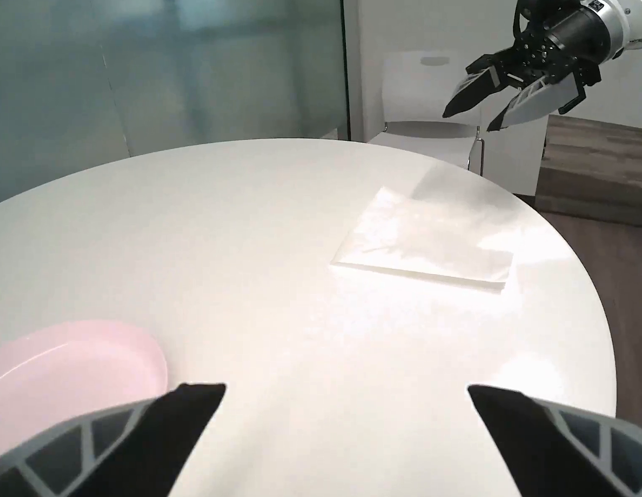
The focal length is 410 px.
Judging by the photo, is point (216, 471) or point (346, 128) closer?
point (216, 471)

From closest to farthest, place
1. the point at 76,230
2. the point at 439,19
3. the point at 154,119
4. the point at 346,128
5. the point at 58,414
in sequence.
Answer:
the point at 58,414 < the point at 76,230 < the point at 154,119 < the point at 439,19 < the point at 346,128

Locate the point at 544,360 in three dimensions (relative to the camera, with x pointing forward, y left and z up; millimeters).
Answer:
(263, -156, -76)

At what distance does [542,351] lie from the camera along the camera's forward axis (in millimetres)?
270

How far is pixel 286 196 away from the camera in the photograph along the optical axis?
1.830ft

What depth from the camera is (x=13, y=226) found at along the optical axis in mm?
569

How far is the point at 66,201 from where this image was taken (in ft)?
2.067

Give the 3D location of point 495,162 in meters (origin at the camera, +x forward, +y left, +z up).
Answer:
(2.011, -0.881, 0.445)

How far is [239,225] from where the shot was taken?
1.609 feet

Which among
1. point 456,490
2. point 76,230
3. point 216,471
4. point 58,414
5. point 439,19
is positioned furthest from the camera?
point 439,19

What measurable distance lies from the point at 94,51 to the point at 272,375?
957mm

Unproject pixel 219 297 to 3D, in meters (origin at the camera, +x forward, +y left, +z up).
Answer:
(0.365, 0.091, -0.043)

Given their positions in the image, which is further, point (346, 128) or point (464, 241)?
point (346, 128)

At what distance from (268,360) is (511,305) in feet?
0.651

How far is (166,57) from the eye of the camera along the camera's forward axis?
1089 millimetres

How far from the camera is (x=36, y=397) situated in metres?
0.275

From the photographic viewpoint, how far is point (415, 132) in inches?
76.25

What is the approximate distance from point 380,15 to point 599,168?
1.797 metres

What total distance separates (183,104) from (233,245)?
0.882 meters

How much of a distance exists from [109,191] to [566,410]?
70.7 centimetres

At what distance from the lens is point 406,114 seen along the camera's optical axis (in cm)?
189.6

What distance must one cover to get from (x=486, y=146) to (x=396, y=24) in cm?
72.9

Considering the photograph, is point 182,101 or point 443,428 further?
point 182,101
